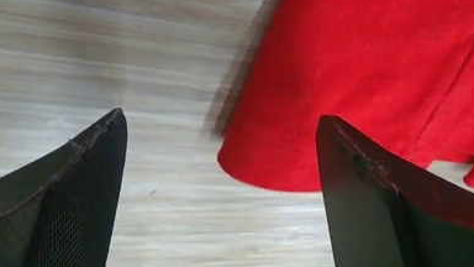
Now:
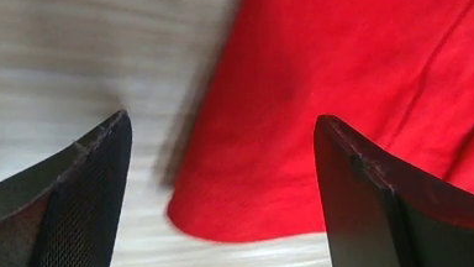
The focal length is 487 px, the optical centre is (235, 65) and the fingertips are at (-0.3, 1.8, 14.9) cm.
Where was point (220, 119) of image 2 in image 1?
[274, 67]
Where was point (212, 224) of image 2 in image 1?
[265, 171]
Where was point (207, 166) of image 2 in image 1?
[261, 113]
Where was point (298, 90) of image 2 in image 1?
[353, 42]
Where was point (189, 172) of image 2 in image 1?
[241, 120]
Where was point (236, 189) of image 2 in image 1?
[290, 137]
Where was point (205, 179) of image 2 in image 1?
[258, 126]
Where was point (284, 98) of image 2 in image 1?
[340, 48]
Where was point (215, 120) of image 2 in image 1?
[269, 68]
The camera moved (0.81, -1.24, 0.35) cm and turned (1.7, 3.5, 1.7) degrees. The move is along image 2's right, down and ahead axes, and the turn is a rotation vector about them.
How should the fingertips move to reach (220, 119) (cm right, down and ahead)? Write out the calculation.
Match in image 1: (274, 67)
Lens distortion: small
Corrected for the turn = (274, 67) rotated by (-1.7, -3.5, -1.7) degrees = (244, 81)
Disparity in y = 81 - 119 = -38 px
Pixels from centre = 81 - 65 = 16 px
Depth = (focal length * move down - pixels from centre * move ahead) / disparity = (487 * (-1.24) - 16 * 0.35) / (-38) = (-603.88 - 5.6) / (-38) = -609.48 / (-38) = 16.0 cm
Right of the camera = (x - centre x) * depth / focal length = (220 - 235) * 16.0 / 487 = -0.5 cm
Down from the camera = (y - centre y) * depth / focal length = (119 - 65) * 16.0 / 487 = 1.8 cm
From the fingertips = (right, down, depth) - fingertips = (-0.5, 1.8, 16.0) - (-0.3, 1.8, 14.9) = (-0.2, 0.0, 1.1) cm
Between the fingers? maybe
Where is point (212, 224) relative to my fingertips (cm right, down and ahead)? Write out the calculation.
Match in image 1: (265, 171)
Lens distortion: small
Corrected for the turn = (265, 171) rotated by (-1.7, -3.5, -1.7) degrees = (239, 185)
Disparity in y = 185 - 224 = -39 px
Pixels from centre = 185 - 65 = 120 px
Depth = (focal length * move down - pixels from centre * move ahead) / disparity = (487 * (-1.24) - 120 * 0.35) / (-39) = (-603.88 - 42) / (-39) = -645.88 / (-39) = 16.6 cm
Right of the camera = (x - centre x) * depth / focal length = (212 - 235) * 16.6 / 487 = -0.8 cm
Down from the camera = (y - centre y) * depth / focal length = (224 - 65) * 16.6 / 487 = 5.4 cm
From the fingertips = (right, down, depth) - fingertips = (-0.8, 5.4, 16.6) - (-0.3, 1.8, 14.9) = (-0.5, 3.6, 1.7) cm
Between the fingers? no
